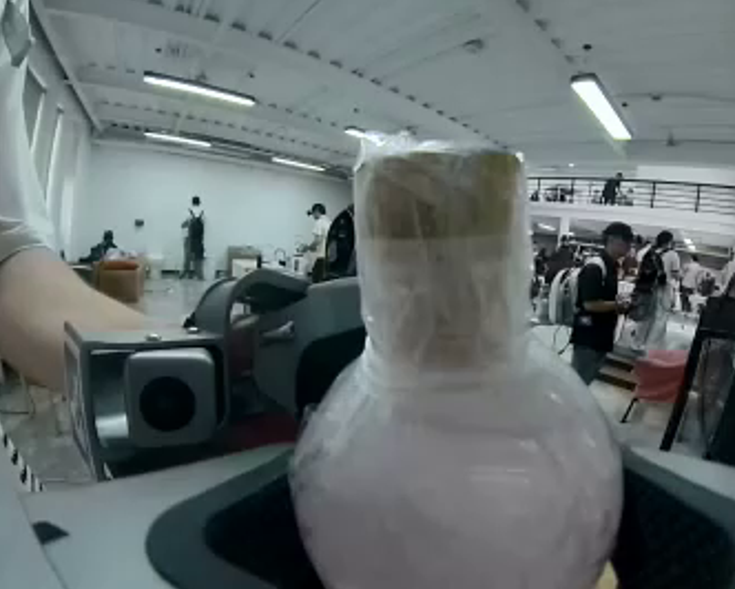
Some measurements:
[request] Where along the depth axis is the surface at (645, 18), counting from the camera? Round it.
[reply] 1.3 m
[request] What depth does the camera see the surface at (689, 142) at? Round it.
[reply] 2.5 m
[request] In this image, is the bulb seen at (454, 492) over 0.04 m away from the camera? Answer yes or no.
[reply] yes
